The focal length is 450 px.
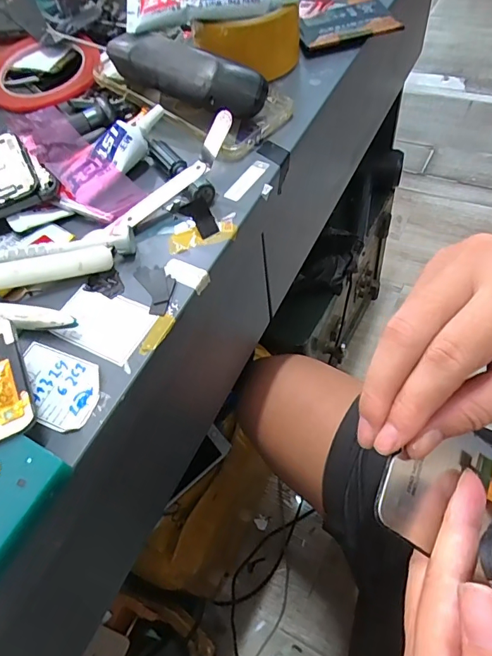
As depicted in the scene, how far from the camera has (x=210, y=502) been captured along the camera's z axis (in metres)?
0.64

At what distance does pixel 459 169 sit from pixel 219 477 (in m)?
1.28

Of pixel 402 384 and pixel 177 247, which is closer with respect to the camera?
pixel 402 384

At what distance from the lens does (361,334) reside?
42.90 inches

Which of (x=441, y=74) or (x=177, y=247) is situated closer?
(x=177, y=247)

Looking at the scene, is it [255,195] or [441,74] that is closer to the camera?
[255,195]

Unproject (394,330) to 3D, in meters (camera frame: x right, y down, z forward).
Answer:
(0.068, 0.001, 0.205)

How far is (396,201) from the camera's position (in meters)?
1.33

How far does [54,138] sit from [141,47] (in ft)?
0.34

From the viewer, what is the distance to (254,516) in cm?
89.1

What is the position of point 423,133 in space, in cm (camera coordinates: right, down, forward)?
(59.9, -65.7, 151.5)

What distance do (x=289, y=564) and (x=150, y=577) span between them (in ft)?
1.03

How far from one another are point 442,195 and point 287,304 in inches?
34.70

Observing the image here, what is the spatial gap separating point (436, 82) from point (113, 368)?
198.5 centimetres

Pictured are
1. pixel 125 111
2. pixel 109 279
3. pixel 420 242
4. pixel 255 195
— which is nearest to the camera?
pixel 109 279

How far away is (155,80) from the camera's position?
368mm

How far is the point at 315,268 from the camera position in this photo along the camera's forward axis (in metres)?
0.72

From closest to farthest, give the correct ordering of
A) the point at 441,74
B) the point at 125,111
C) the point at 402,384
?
the point at 402,384 < the point at 125,111 < the point at 441,74

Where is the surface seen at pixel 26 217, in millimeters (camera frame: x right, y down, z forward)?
(-151, -76, 309)

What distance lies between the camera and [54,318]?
25.5 cm

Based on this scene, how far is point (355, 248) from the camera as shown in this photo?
76.1 centimetres

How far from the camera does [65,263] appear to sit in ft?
0.91

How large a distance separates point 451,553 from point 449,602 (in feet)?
0.07
